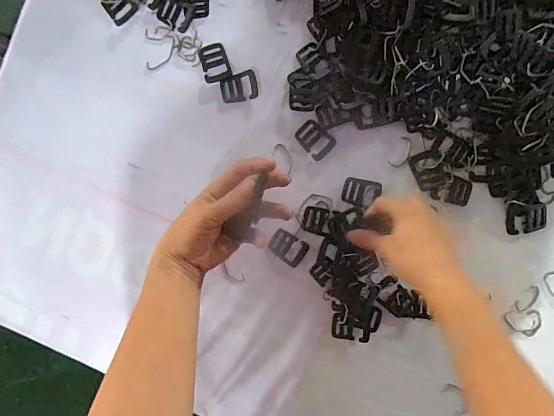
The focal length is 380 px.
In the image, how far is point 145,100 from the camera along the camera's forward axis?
44.5 centimetres

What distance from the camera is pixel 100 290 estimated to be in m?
0.459

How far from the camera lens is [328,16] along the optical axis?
41.7 cm

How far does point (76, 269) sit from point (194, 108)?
0.792 feet

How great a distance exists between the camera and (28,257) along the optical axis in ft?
1.503

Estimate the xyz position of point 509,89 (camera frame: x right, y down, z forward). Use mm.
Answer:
(248, -126, 404)

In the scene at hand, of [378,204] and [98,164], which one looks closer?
[378,204]

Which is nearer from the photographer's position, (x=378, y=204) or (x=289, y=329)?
(x=378, y=204)

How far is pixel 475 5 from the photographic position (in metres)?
0.403

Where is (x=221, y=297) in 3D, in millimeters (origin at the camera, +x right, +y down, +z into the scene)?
(-66, 107, 450)

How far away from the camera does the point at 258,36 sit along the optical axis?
1.427ft

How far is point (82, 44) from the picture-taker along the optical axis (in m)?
0.445

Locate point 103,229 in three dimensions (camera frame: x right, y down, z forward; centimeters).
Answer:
(-20.8, 2.5, 45.4)

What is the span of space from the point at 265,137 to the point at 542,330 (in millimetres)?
388

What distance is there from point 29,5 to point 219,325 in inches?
17.19

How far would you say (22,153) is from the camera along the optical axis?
0.439m

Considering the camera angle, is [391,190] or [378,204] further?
[391,190]

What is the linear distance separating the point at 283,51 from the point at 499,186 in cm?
28.7

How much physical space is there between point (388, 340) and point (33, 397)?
135.7 centimetres

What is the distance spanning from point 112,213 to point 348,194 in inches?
10.99

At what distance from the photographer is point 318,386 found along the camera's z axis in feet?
1.482
